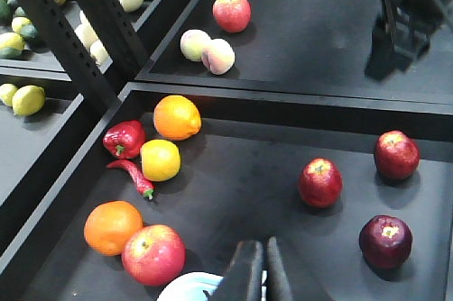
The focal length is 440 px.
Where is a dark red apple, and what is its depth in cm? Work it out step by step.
Position in the image: (385, 238)
Endpoints: (385, 215), (385, 268)
Size in the image = 268 − 215 = 53 px
Physical size ≈ 7.5 cm
Distance = focal length × physical size / size in the image = 440 × 7.5 / 53 = 62.3 cm
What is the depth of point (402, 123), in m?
0.796
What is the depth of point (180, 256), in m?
0.717
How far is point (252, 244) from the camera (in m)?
0.135
